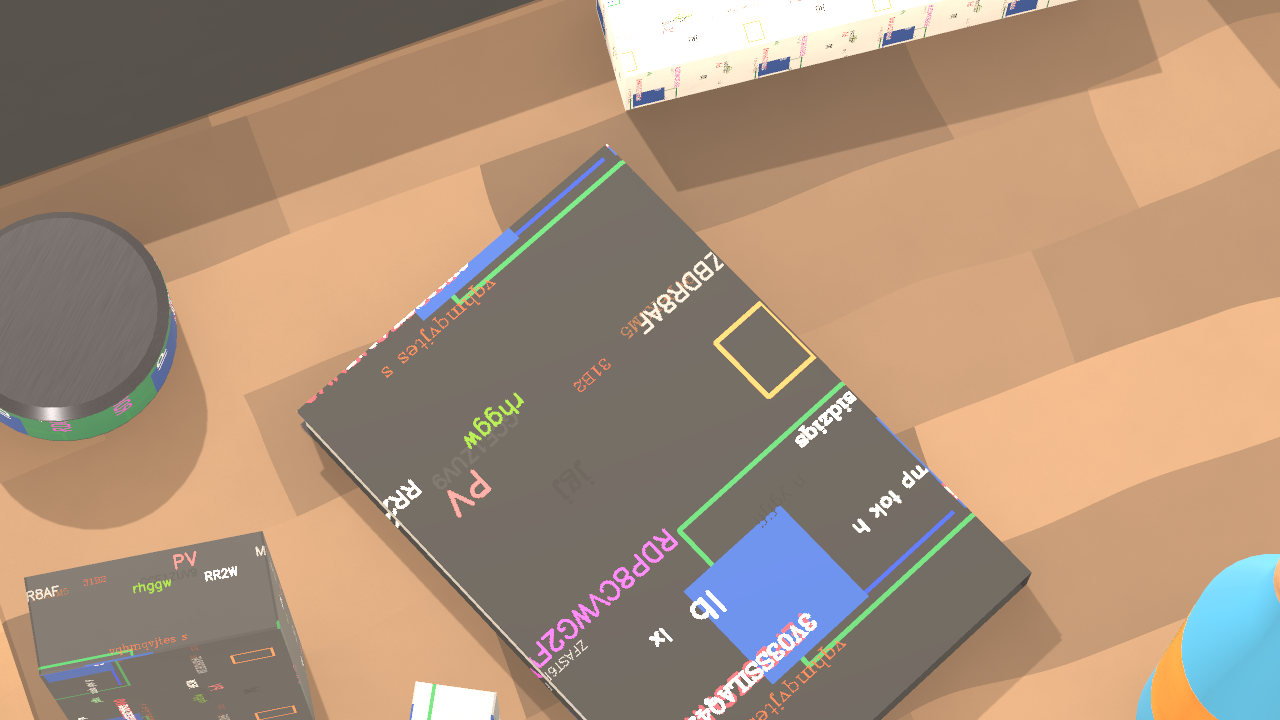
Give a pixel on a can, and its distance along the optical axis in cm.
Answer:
[79, 326], 139.1 cm

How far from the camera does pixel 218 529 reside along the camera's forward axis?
1.403 meters

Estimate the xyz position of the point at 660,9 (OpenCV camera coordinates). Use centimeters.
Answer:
(0.8, -13.8, 143.2)

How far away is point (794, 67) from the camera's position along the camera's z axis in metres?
1.462

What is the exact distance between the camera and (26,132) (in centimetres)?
172.9

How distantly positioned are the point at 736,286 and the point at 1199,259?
0.611 ft

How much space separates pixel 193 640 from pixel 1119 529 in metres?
0.386

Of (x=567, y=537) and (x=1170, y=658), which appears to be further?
(x=567, y=537)

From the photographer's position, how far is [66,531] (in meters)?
1.402

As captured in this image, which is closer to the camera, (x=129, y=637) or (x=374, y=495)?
(x=129, y=637)

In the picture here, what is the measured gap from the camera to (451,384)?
140.2cm

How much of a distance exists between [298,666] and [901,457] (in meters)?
0.249

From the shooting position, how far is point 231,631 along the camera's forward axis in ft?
3.998

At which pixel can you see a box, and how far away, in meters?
(171,636), 1.218 meters

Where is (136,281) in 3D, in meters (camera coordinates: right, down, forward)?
(-0.194, -0.030, 1.397)

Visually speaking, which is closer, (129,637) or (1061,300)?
(129,637)

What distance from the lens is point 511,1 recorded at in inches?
70.83

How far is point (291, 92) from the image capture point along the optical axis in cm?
146.0

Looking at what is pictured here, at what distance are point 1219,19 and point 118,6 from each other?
49.9 centimetres
